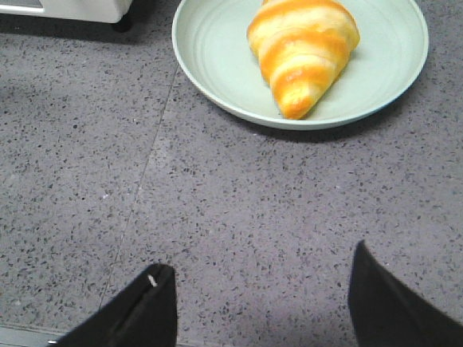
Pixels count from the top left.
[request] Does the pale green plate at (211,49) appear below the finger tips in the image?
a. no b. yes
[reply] a
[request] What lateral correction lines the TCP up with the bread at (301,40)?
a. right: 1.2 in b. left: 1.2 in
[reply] a
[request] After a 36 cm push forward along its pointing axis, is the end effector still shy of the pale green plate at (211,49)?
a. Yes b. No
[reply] b
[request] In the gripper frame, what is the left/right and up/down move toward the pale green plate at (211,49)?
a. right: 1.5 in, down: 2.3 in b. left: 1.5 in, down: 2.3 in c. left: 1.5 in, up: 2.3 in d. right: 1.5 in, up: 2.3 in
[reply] c
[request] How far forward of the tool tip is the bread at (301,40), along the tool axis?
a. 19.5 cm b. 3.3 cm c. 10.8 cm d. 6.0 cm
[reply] a
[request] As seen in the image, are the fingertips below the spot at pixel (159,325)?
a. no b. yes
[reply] a
